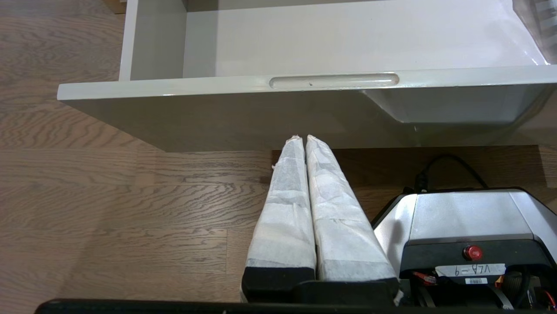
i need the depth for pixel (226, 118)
Approx. 33.8 centimetres.
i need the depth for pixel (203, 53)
Approx. 51.9 centimetres.
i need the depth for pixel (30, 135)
Approx. 93.6 centimetres.
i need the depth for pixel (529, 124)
Approx. 35.9 centimetres.
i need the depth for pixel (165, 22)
Approx. 44.2 centimetres.
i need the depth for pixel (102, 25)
Approx. 100.1 centimetres.
